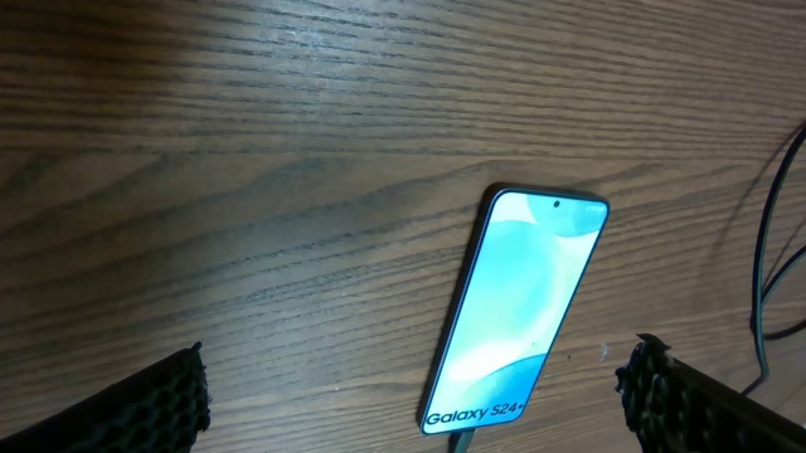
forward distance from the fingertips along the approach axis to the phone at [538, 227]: 112 mm.
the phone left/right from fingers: 67 mm to the right.
